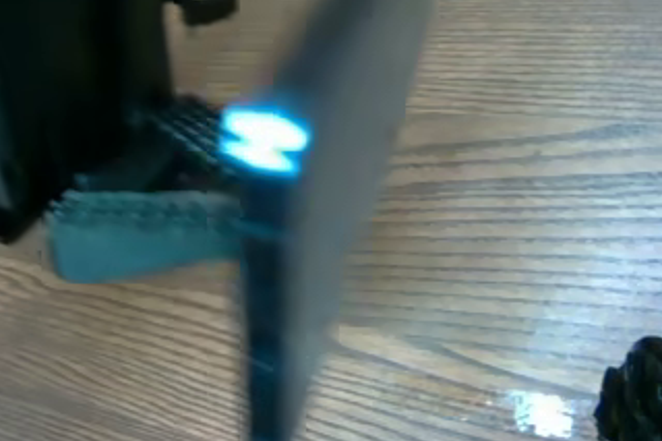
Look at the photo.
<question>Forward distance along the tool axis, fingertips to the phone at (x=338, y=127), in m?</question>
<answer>0.011 m.</answer>
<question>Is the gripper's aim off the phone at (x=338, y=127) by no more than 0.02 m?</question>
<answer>No.</answer>
